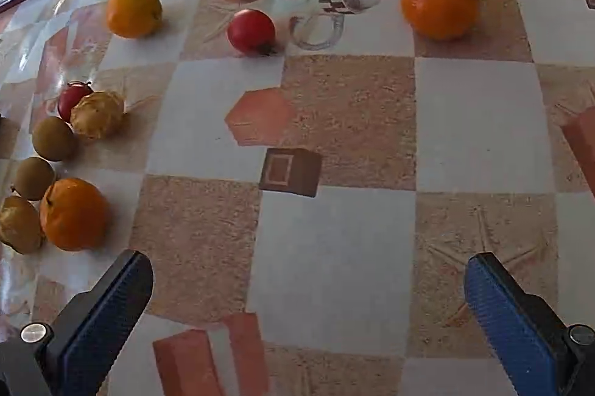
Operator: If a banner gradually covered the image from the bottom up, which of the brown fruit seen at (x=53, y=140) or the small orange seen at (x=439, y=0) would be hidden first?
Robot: The brown fruit
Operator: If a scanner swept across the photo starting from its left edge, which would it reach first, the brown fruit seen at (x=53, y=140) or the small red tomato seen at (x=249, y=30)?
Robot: The brown fruit
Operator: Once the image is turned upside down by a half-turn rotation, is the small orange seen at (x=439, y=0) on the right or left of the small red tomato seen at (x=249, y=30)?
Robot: Left
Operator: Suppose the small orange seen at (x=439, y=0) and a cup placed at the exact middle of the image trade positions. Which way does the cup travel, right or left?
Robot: Right
